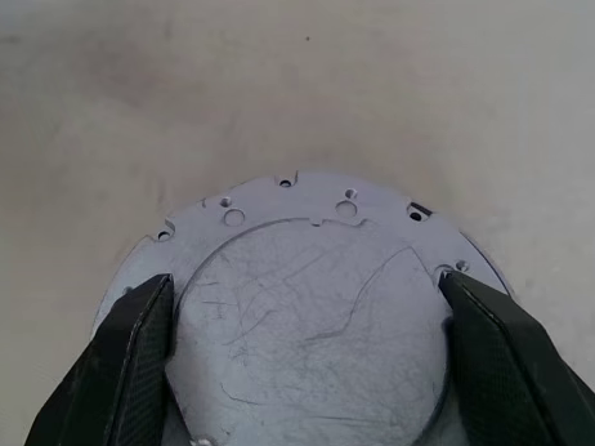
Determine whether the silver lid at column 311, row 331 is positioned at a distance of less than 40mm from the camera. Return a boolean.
false
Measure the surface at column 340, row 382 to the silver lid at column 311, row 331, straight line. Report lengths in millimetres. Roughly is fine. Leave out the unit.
10
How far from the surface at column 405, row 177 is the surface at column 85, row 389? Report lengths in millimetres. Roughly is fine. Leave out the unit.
123
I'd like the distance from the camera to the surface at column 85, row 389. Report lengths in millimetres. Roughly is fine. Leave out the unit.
68
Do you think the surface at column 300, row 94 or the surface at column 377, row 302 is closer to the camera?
surface at column 377, row 302
